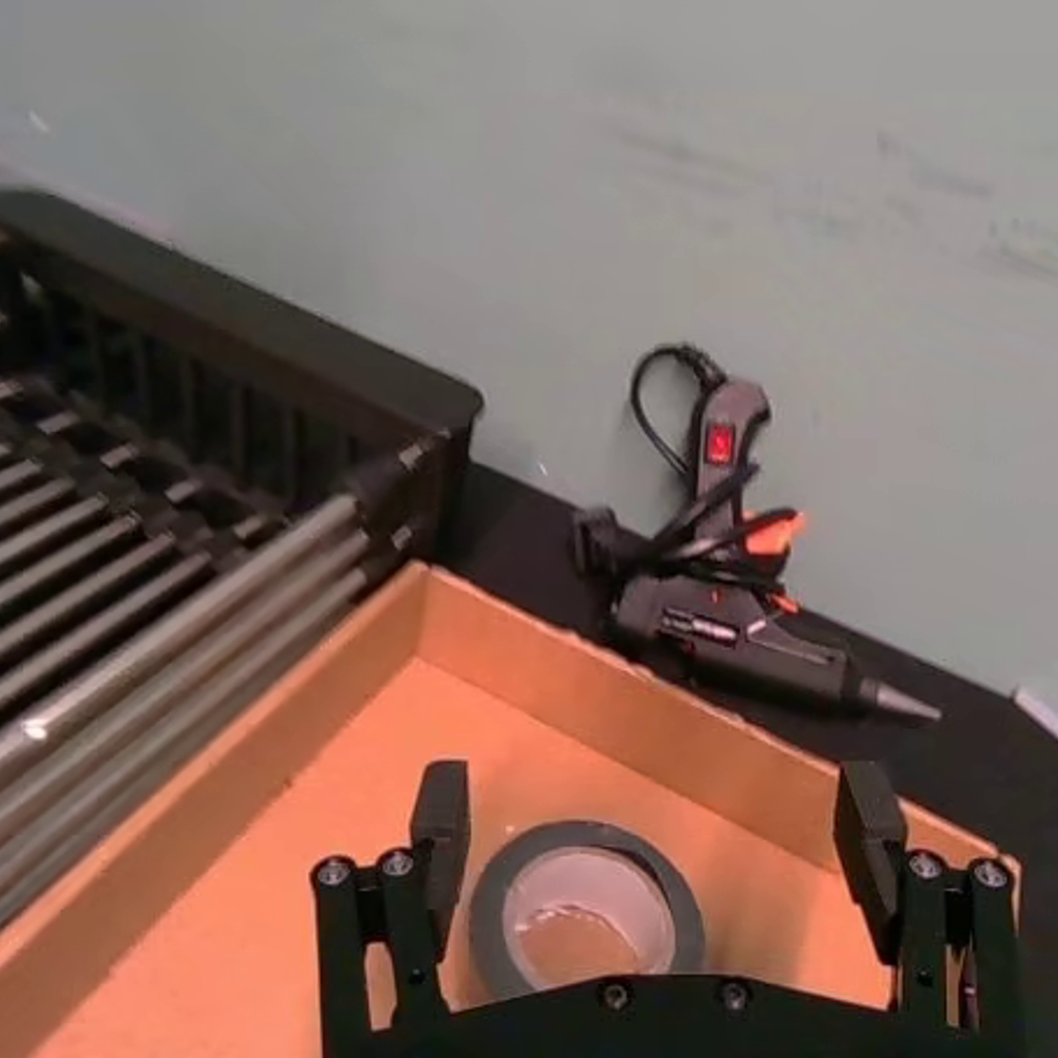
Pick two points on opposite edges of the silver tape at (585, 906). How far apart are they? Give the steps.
Actual size: about 5.5 cm
Edge pixels: (472, 919), (688, 887)
Size in pixels = sqrt((688 - 472)^2 + (919 - 887)^2) = 218 px
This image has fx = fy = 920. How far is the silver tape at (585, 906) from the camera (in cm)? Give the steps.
Distance = focal length * actual size / size in pixels = 920 * 5.5 / 218 = 23.2 cm
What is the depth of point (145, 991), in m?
0.214
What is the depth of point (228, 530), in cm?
32.6
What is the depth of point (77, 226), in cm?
32.7
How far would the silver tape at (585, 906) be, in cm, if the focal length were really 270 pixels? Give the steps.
Distance = focal length * actual size / size in pixels = 270 * 5.5 / 218 = 6.8 cm
